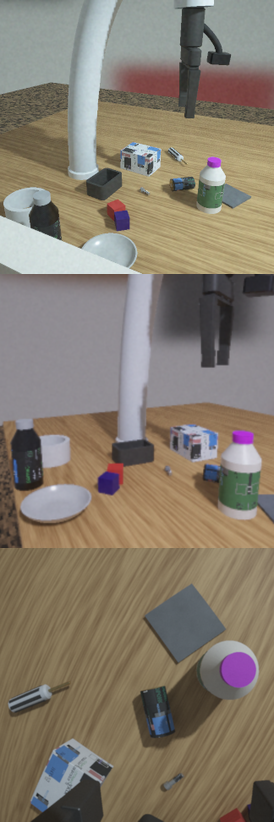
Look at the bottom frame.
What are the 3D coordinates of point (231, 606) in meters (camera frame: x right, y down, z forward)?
(0.125, -0.107, 0.311)

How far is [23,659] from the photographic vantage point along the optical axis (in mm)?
371

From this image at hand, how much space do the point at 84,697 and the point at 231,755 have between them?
222 mm

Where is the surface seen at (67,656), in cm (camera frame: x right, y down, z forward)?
(-10.2, -4.1, 35.6)

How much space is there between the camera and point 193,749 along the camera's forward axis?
32.9 cm

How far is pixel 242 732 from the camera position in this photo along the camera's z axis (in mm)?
316

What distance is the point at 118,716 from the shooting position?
0.346 metres

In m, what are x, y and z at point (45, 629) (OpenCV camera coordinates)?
(-0.141, -0.084, 0.361)

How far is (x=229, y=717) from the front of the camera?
0.318m

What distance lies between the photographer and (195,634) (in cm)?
31.7

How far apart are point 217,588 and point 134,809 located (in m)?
0.344

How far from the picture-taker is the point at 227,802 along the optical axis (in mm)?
324

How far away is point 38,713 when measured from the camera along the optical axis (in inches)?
14.56

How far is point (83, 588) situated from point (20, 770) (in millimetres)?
312

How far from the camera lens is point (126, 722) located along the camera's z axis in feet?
1.130
